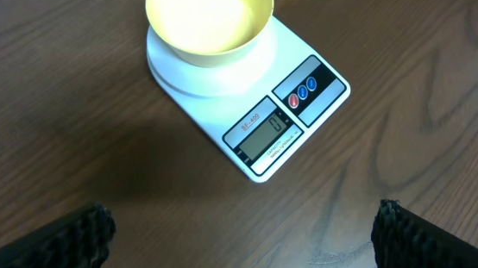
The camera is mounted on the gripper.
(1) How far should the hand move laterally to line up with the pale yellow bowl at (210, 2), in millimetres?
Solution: Left: 38 mm.
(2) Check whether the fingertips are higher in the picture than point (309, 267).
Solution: Yes.
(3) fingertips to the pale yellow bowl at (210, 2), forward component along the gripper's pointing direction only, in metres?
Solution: 0.262 m.
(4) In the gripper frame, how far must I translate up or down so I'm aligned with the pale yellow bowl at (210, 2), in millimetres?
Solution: Up: 56 mm.
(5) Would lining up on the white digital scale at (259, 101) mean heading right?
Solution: Yes.
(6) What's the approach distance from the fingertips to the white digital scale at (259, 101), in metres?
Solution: 0.203 m.
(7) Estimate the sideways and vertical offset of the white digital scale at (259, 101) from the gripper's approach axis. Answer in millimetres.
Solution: Right: 15 mm, down: 37 mm.
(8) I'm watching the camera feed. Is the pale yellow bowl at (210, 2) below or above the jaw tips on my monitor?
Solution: Above.
